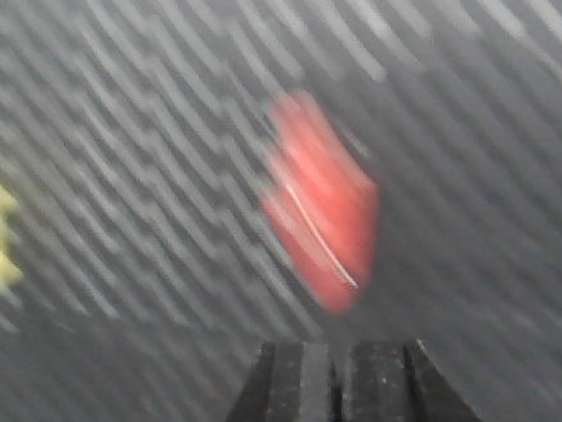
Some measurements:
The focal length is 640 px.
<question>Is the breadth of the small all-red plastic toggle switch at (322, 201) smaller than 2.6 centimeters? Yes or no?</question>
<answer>no</answer>
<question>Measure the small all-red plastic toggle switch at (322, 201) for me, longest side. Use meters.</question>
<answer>around 0.084 meters</answer>
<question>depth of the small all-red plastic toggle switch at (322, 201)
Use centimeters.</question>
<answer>Depth: 27.1 centimeters.</answer>
